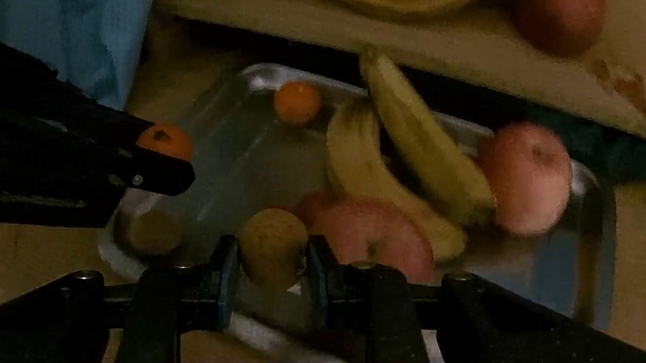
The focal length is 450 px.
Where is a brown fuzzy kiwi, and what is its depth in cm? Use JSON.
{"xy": [272, 246], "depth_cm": 13.5}
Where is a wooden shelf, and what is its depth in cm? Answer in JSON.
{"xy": [459, 37], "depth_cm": 27.9}
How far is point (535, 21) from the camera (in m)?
0.252
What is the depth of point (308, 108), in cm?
30.6
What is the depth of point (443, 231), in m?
0.224
